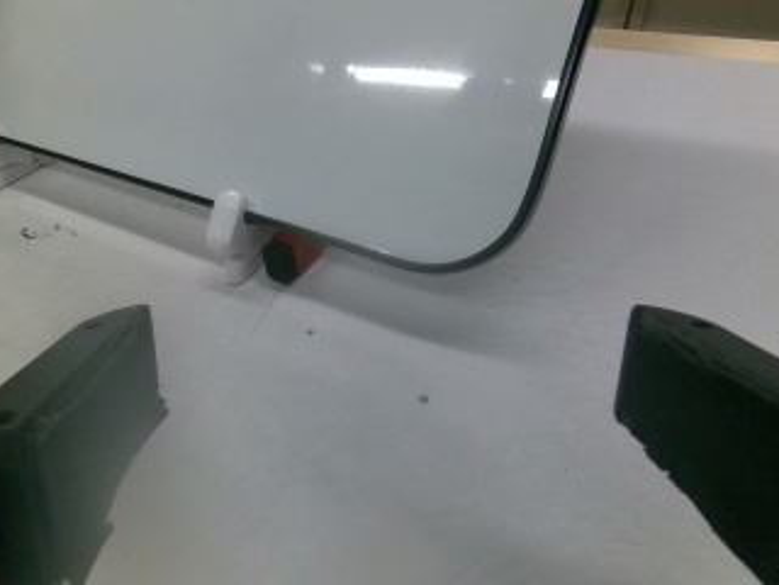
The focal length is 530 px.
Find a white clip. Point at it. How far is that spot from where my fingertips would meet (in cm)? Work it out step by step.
Where the fingertips would meet: pixel (381, 323), depth ≈ 11.2 cm
White clip: pixel (234, 237), depth ≈ 19.2 cm
Forward = object depth − fingertip depth = 19.2 − 11.2 = 8.0 cm
Right of the fingertips ≈ -4.7 cm
Down from the fingertips ≈ -2.6 cm
Straight-line distance = √(forward² + right² + down²) = √(8.0² + (-4.7)² + (-2.6)²) = 9.6 cm
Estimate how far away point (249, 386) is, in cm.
17.3
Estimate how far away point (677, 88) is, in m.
0.29
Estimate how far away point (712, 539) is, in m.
0.13
